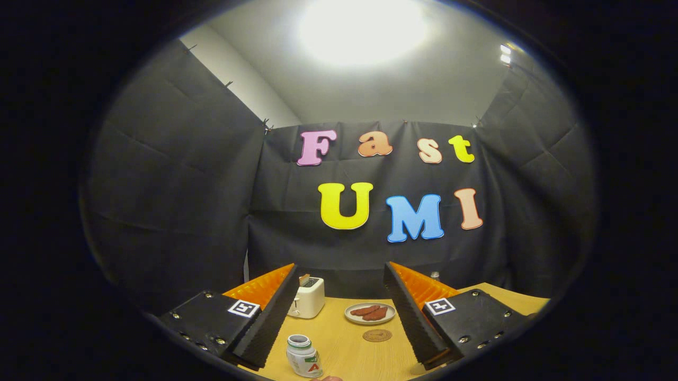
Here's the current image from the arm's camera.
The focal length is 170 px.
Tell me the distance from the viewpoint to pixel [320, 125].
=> 126.2 cm
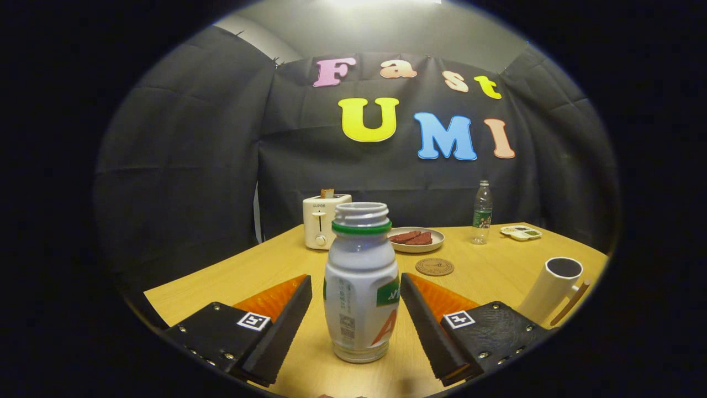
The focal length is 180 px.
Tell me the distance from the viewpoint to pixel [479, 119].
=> 80.1 cm
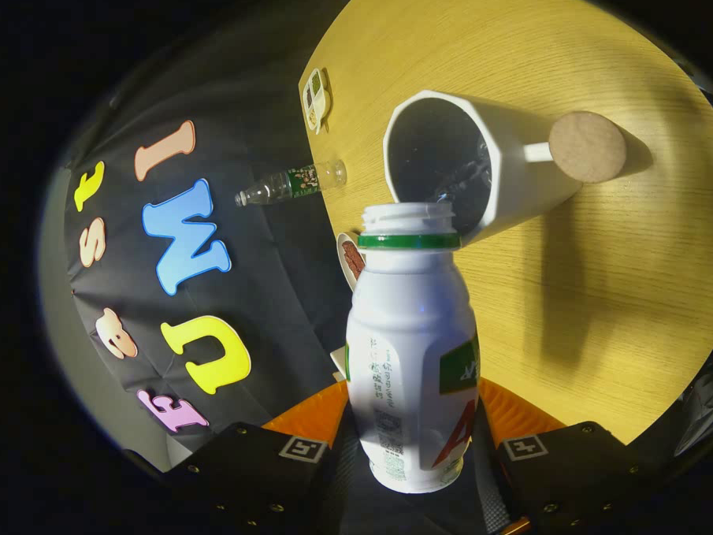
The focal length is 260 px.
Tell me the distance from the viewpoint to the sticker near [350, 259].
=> 62.6 cm
